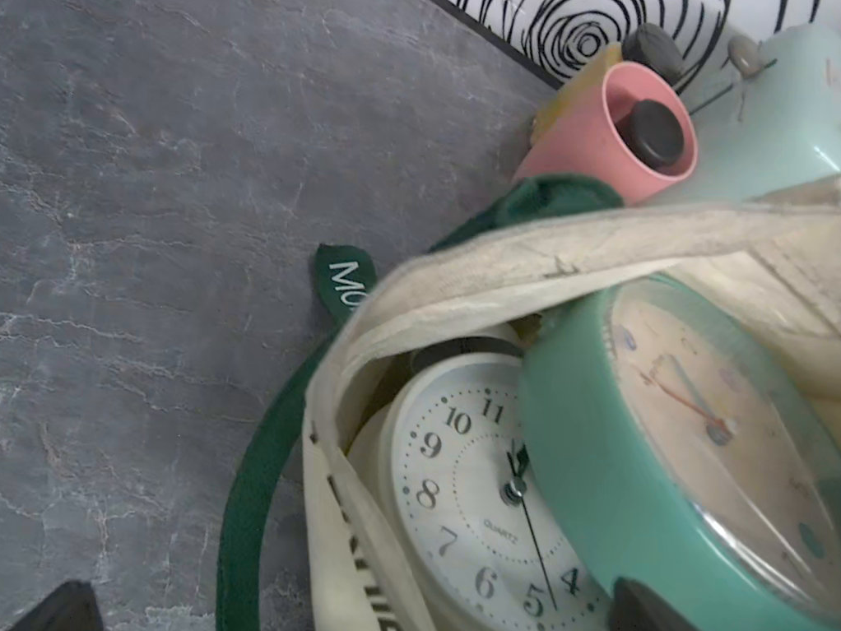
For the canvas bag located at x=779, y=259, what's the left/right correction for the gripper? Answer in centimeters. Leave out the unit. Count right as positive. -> 12.9
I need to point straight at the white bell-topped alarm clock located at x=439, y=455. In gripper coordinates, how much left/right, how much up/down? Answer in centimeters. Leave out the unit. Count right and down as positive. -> [2.7, 3.9]
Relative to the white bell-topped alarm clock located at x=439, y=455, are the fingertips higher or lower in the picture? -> Lower
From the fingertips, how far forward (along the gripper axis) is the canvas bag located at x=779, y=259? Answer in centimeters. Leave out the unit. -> 9.1
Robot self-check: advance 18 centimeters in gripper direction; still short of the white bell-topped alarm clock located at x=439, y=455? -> No
